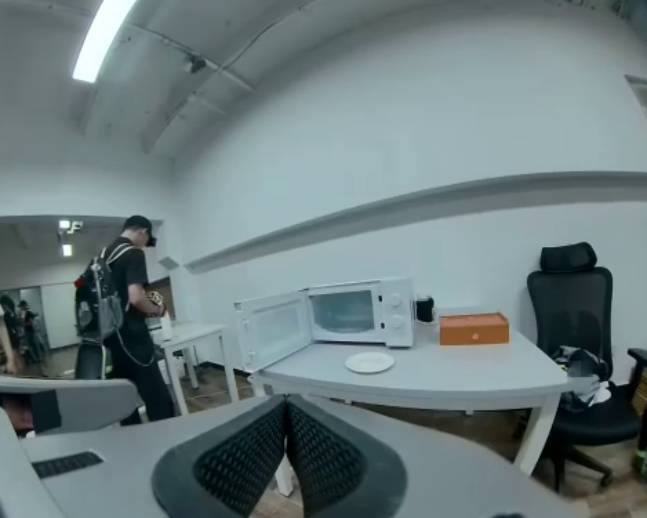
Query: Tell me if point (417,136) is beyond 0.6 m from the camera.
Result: yes
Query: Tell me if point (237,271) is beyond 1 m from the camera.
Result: yes
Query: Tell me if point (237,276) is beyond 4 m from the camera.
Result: no
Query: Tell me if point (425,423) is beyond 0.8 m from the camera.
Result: yes
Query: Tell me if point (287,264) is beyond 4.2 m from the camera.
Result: no
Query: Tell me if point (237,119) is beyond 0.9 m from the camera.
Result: yes
